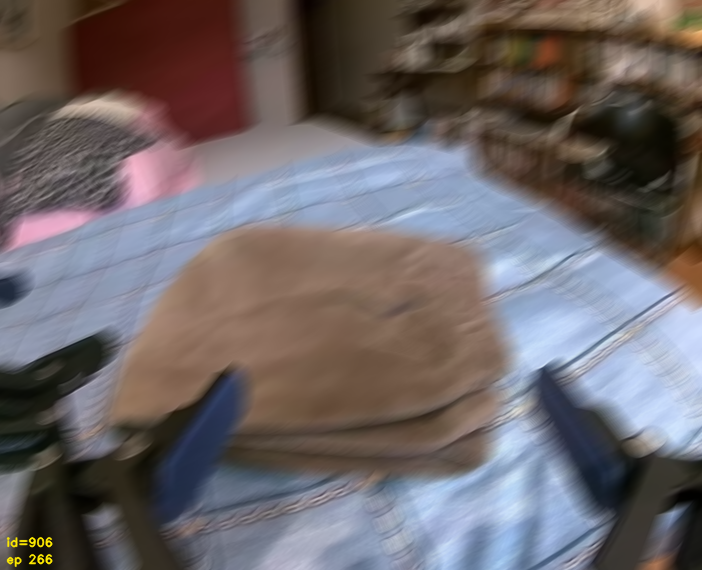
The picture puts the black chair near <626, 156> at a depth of 932 millimetres.
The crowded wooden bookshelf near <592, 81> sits 1399 millimetres from the camera.
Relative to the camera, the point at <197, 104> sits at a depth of 2922 millimetres.
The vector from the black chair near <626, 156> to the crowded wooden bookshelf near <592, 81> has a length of 879 millimetres.
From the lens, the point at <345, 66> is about 4480 millimetres away.
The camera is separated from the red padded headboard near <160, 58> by 2579 millimetres.
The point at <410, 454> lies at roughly 206 millimetres from the camera.
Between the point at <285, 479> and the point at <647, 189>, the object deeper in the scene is the point at <647, 189>.
